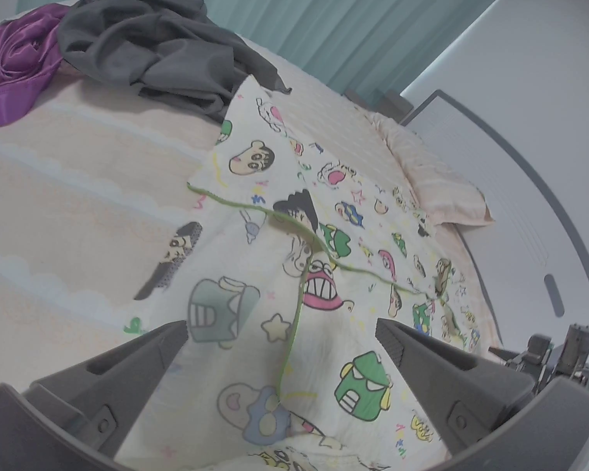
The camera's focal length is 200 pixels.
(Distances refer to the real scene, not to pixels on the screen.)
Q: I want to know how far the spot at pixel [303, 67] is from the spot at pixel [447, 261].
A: 140.0 cm
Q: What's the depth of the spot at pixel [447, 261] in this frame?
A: 37.8 cm
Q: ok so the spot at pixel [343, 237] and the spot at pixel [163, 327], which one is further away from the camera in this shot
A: The spot at pixel [343, 237]
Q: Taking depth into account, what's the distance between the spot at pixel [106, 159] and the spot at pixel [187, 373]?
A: 16.6 cm
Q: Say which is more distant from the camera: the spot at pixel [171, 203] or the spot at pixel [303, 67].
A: The spot at pixel [303, 67]
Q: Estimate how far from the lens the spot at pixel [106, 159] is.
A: 11.4 cm
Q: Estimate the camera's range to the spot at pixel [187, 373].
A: 8.4 cm
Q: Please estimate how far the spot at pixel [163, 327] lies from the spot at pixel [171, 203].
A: 9.3 cm
